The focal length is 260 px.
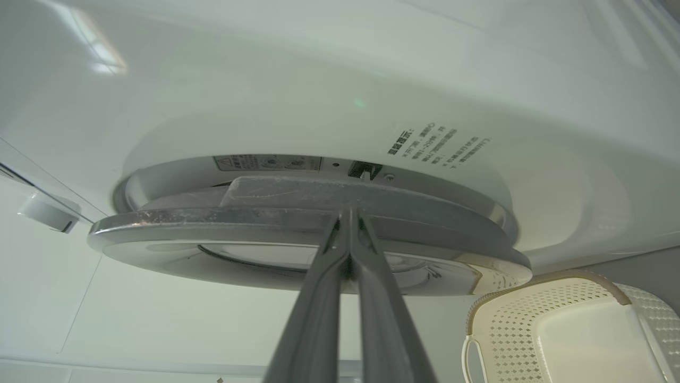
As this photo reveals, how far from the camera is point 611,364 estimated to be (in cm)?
34.1

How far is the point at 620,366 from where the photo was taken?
33.0 cm

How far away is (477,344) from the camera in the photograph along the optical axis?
1.538 ft

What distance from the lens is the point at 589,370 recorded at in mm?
365

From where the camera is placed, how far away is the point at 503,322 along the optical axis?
0.442 metres

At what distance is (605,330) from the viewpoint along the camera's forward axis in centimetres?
35.6

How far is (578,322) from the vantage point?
0.387 meters

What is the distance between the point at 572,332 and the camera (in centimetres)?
39.7

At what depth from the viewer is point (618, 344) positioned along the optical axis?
338 millimetres
